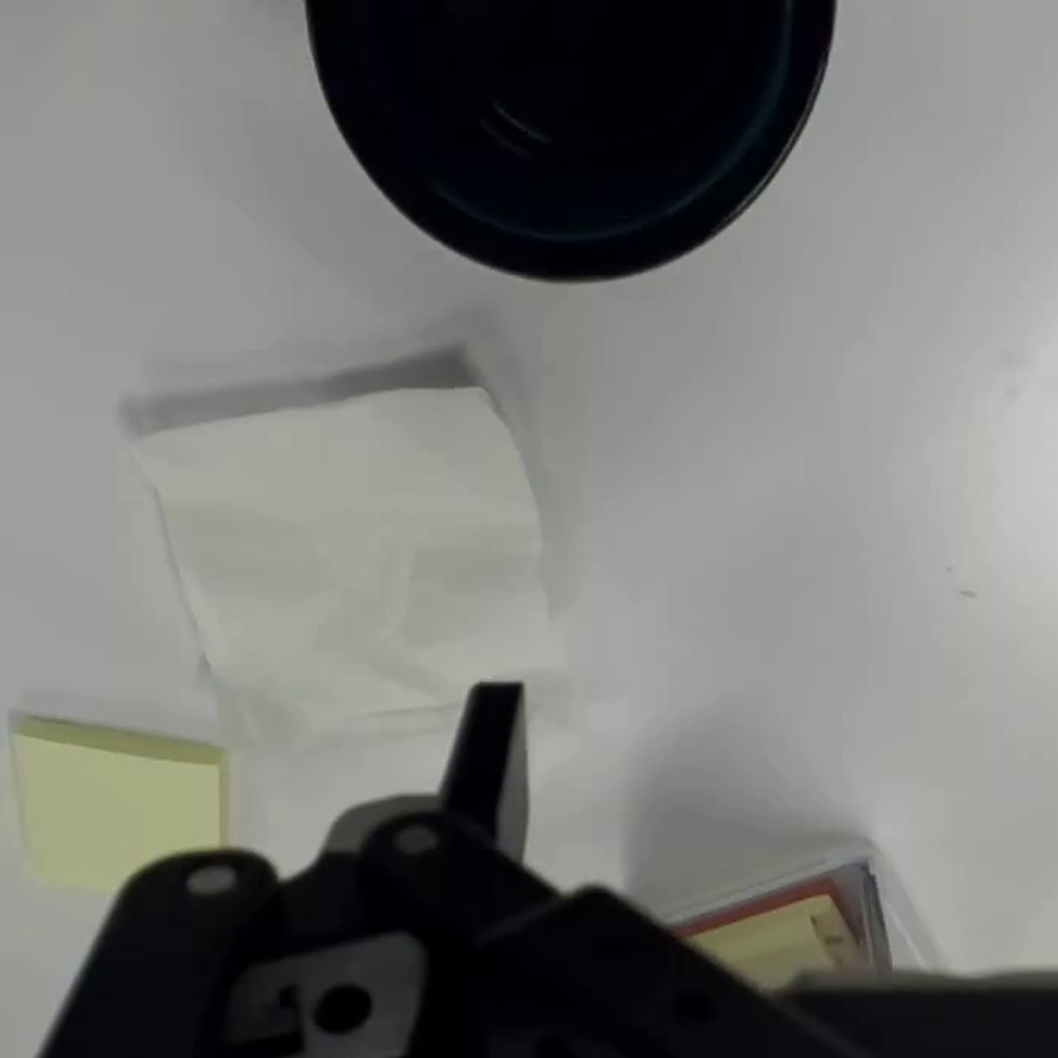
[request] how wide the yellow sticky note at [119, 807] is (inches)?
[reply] Best guess: 3.2 inches.
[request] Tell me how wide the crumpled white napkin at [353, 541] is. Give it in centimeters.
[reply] I'd put it at 13.1 centimeters.
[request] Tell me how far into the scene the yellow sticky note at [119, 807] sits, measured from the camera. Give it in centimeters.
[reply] 45.5 centimeters.
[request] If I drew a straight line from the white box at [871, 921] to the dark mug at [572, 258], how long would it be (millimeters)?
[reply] Estimated: 290 millimeters.
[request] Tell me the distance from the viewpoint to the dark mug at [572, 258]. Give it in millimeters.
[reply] 246 millimeters from the camera.
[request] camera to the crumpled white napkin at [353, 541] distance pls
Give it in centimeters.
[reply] Depth: 38.9 centimeters.
